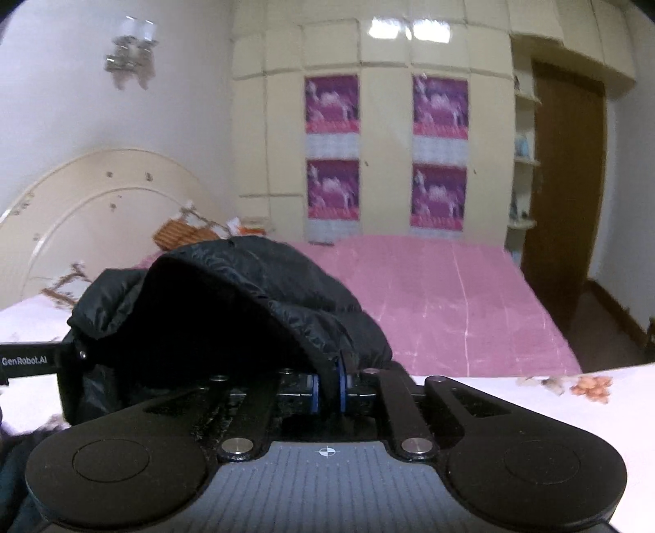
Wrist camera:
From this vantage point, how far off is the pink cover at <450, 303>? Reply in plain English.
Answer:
The pink cover at <450, 303> sits about 1.01 metres away.
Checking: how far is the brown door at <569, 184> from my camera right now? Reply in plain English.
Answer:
It's 1.98 metres away.
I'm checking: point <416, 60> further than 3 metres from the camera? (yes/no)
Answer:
No
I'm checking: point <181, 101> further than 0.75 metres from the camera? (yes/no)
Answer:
Yes
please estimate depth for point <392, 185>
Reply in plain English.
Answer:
Its depth is about 2.00 metres.
